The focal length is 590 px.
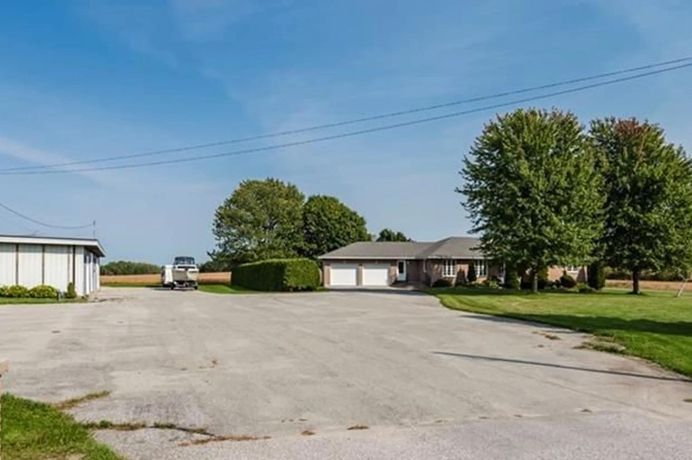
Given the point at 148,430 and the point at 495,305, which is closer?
the point at 148,430

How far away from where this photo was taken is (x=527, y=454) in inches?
193

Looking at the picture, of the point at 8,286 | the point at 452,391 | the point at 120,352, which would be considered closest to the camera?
the point at 452,391

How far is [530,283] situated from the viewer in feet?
127

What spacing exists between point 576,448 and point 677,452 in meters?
0.88

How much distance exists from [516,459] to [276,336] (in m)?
9.52

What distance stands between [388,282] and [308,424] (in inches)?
1621

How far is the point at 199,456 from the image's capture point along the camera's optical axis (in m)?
5.11

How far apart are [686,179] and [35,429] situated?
35.5 metres

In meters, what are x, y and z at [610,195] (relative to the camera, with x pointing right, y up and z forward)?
(15.89, 2.06, 33.88)

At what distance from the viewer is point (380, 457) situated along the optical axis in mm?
4947

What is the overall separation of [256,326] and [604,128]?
30442mm

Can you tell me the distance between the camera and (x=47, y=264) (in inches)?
1204

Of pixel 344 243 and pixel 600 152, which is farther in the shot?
pixel 344 243

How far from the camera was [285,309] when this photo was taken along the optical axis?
2224 centimetres

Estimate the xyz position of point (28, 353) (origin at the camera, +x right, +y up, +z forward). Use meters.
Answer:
(-5.77, -2.29, 11.19)

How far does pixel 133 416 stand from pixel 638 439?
17.3 feet

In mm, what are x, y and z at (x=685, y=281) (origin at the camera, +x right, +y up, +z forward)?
(22261, -3385, 36270)

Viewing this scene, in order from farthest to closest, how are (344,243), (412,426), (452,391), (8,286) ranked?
(344,243) → (8,286) → (452,391) → (412,426)

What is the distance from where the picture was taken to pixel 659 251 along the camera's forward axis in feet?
103

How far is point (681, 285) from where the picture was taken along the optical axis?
37.6m

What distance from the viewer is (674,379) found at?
8437 mm

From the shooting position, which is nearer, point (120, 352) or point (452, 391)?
point (452, 391)
